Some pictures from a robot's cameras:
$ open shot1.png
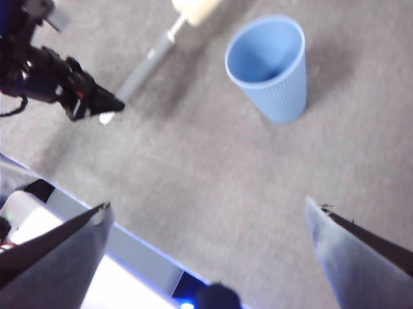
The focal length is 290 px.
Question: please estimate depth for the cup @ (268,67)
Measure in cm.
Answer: 36.6

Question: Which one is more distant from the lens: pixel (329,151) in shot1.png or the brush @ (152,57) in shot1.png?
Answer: brush @ (152,57) in shot1.png

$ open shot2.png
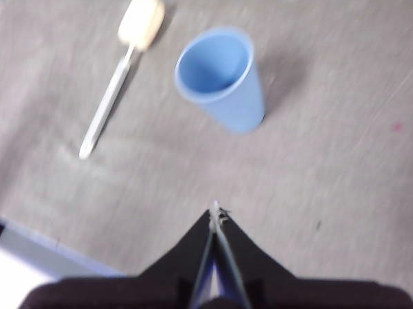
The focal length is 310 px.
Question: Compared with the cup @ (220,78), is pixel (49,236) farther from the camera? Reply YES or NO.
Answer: YES

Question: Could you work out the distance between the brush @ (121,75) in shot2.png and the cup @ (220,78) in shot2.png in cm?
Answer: 19.9

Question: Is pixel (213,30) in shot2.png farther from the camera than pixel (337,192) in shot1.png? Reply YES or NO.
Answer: YES

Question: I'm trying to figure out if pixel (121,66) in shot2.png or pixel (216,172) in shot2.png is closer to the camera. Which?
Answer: pixel (216,172) in shot2.png

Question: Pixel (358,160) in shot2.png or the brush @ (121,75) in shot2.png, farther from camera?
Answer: brush @ (121,75) in shot2.png

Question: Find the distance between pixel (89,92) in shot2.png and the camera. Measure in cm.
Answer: 53.0

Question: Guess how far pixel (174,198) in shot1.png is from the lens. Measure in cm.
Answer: 40.5

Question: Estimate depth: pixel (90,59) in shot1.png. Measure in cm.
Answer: 60.5

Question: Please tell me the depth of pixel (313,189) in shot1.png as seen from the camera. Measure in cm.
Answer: 33.2

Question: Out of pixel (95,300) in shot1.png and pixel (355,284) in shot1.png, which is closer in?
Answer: pixel (355,284) in shot1.png

